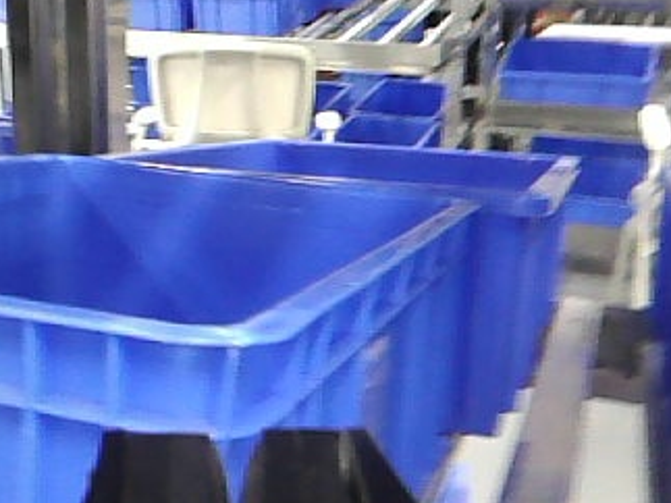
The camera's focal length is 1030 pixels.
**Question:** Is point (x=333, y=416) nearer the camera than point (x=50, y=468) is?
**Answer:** No

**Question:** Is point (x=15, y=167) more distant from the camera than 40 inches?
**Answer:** No

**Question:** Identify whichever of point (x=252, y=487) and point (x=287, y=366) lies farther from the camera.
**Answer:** Point (x=287, y=366)

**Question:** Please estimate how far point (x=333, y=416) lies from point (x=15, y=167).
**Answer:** 16.1 inches

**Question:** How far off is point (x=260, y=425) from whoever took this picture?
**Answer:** 11.9 inches

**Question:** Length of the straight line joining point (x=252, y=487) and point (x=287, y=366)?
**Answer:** 8.3 inches

